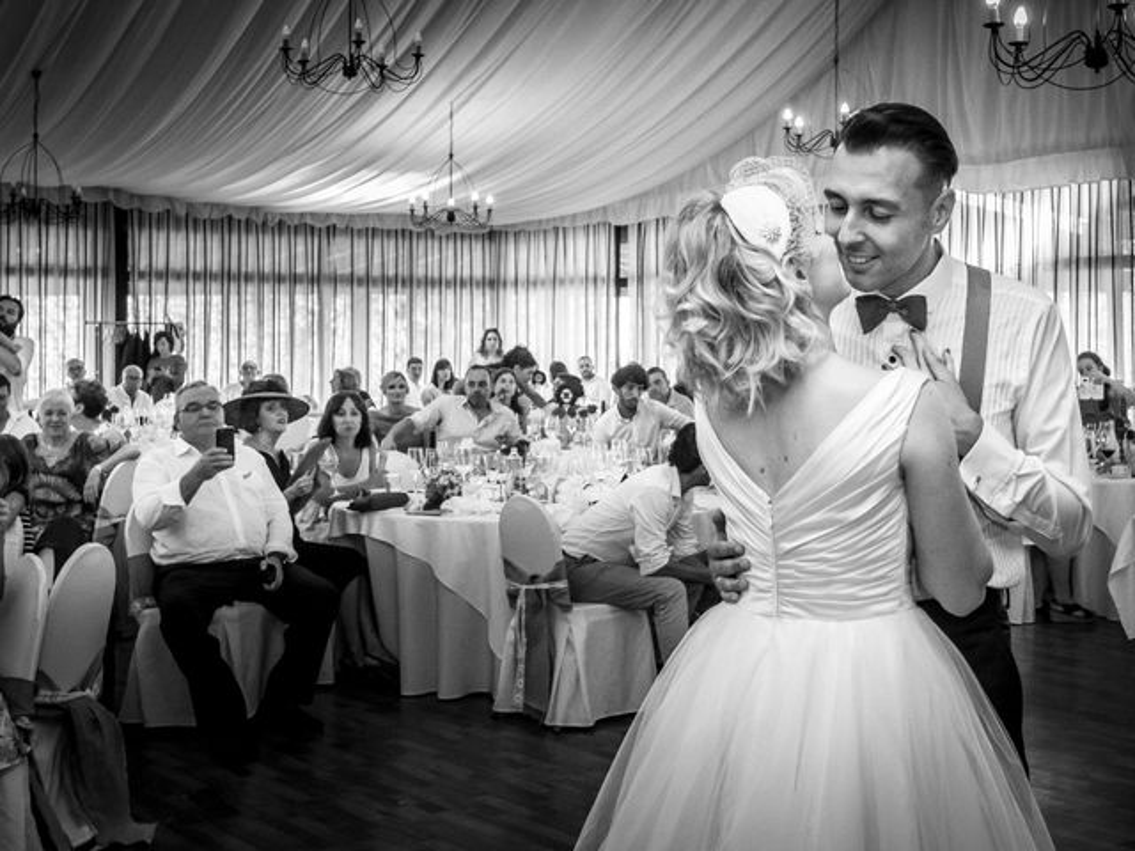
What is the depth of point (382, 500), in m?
6.156
